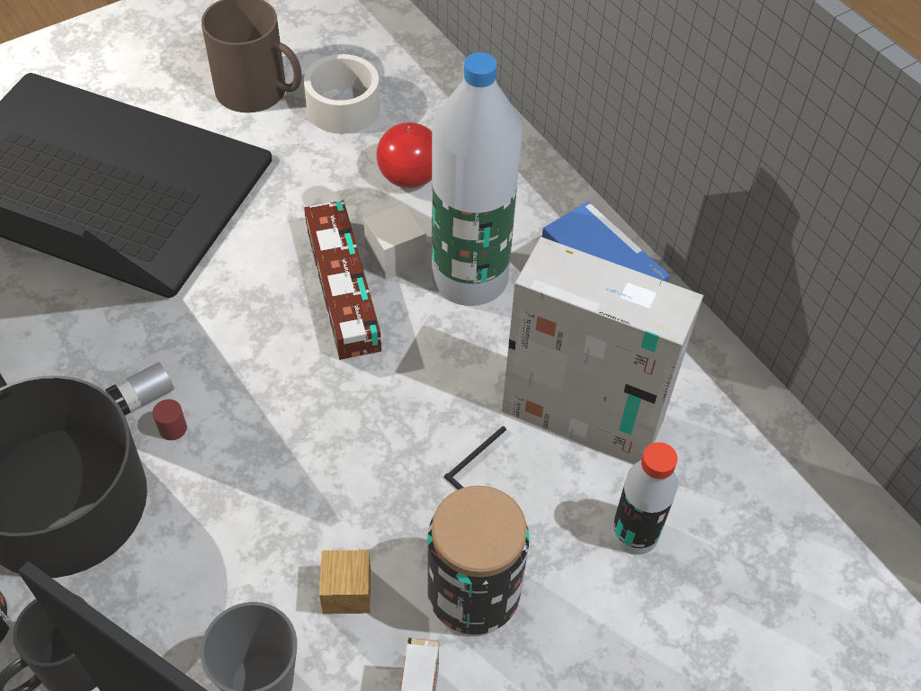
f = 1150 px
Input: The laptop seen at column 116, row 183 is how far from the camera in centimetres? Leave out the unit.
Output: 136.4
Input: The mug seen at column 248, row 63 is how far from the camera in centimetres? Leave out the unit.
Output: 139.3
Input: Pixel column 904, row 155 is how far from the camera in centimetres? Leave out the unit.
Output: 94.0
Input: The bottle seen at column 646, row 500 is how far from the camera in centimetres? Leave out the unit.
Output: 103.1
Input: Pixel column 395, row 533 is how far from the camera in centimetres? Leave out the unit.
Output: 112.4
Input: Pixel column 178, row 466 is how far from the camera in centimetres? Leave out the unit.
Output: 116.1
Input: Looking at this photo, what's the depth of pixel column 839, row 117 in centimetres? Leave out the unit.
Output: 98.4
